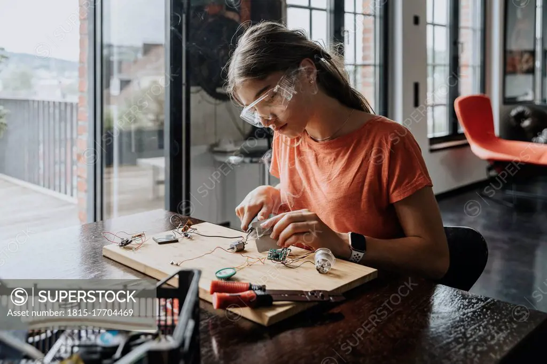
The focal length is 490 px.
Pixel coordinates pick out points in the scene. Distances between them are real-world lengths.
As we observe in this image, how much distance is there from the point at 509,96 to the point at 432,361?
6.51 meters

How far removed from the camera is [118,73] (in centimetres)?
287

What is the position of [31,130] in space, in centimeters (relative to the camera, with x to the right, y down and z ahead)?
(-132, -28, 266)

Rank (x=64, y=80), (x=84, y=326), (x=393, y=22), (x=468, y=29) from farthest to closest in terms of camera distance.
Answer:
1. (x=468, y=29)
2. (x=393, y=22)
3. (x=64, y=80)
4. (x=84, y=326)

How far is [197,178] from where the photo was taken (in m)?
3.29

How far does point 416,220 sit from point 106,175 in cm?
208

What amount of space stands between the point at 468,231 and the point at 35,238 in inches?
47.9

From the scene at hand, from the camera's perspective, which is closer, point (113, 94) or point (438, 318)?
point (438, 318)

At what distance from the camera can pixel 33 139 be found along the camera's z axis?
267 cm

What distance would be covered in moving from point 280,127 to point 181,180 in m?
1.81

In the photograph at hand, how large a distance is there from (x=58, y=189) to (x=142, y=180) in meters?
0.53

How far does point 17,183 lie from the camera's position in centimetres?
261

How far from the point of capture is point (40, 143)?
8.86ft

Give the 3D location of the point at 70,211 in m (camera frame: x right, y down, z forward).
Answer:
(-1.20, 0.17, 2.87)

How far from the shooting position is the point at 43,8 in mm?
2516

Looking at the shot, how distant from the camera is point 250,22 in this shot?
338 centimetres

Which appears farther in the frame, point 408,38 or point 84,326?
point 408,38

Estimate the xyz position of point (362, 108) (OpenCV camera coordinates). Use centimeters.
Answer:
(29, -24, 160)

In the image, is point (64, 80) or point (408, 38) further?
point (408, 38)

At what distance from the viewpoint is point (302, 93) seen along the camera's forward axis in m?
1.43

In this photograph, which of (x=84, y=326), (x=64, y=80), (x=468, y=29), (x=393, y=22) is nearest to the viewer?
(x=84, y=326)

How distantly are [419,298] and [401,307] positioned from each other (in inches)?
2.4

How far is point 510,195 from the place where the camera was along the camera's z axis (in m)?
5.59
